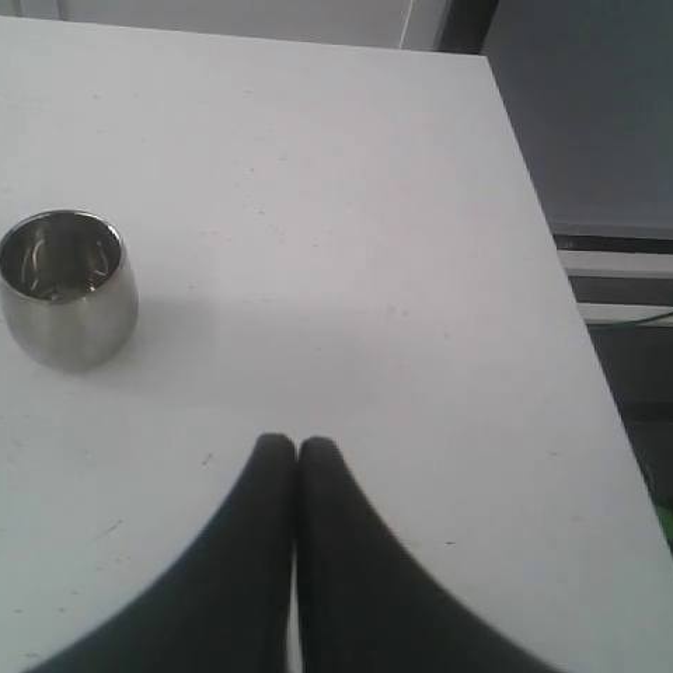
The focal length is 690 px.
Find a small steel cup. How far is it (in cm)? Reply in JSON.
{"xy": [63, 269], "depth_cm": 41.7}
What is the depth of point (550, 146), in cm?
118.0
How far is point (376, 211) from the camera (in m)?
0.53
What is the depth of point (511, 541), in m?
0.38
